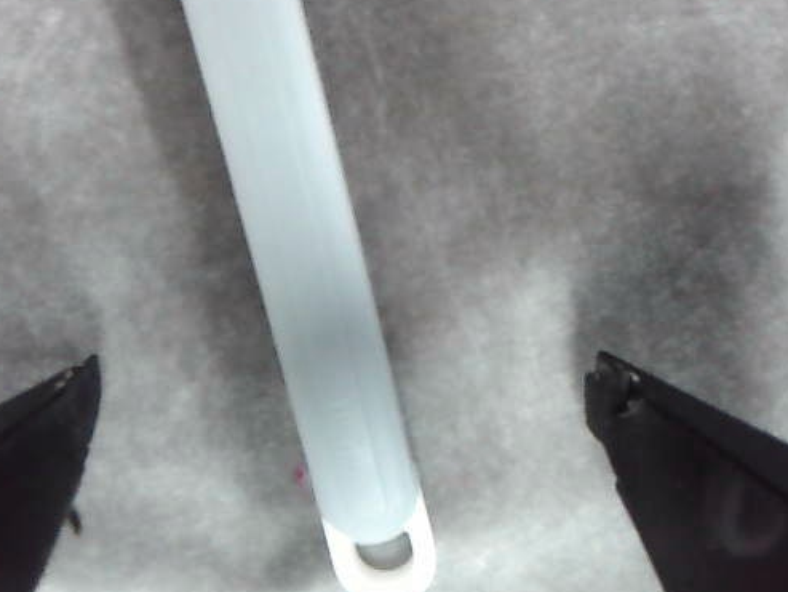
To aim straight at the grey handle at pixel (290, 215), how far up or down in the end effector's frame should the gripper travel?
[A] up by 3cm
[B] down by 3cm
[A]

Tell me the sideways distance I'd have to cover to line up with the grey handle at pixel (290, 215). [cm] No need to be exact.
Left by 1cm.

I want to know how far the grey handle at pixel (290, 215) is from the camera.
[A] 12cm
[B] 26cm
[A]

